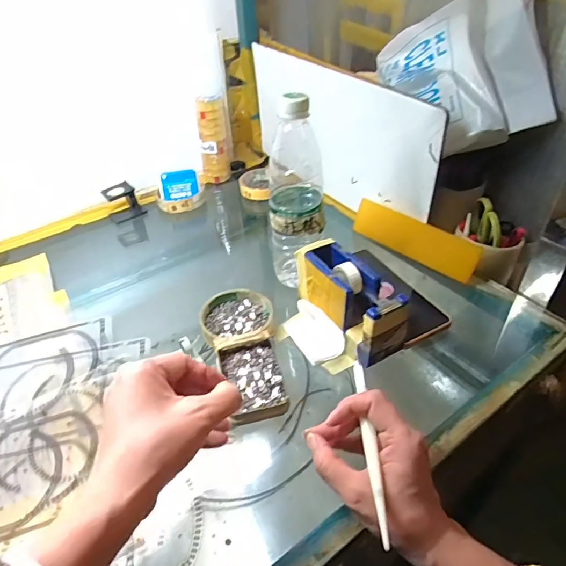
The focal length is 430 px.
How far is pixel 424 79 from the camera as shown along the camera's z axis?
55.6 cm

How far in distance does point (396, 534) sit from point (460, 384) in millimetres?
383

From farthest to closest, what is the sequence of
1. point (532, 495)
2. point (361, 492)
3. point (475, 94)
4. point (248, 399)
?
1. point (532, 495)
2. point (475, 94)
3. point (248, 399)
4. point (361, 492)

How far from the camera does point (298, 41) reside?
2.926 ft

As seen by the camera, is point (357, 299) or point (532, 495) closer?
point (357, 299)

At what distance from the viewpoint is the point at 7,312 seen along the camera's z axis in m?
0.52

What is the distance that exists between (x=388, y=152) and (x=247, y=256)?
436 millimetres

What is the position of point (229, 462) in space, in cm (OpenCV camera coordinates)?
(-7.7, 26.1, 61.8)

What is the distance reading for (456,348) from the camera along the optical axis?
671mm

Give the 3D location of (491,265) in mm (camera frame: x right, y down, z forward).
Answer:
(266, -23, 544)

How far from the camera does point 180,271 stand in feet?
2.92

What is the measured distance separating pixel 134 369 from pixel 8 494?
0.605 ft

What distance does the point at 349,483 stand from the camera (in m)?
0.30

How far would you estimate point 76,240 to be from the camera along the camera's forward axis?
2.613 feet

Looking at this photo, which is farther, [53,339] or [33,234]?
[33,234]

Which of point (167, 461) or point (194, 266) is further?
point (194, 266)

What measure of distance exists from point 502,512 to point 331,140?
99.5 centimetres

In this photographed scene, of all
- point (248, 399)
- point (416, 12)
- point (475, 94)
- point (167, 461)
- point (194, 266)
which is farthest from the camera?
point (194, 266)

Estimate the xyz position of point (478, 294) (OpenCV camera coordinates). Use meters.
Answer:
(0.249, 0.015, 0.542)

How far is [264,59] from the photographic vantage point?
740 mm

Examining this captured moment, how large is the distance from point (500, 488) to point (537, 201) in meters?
0.81

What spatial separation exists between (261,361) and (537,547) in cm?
100.2

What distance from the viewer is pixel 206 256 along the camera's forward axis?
908 millimetres
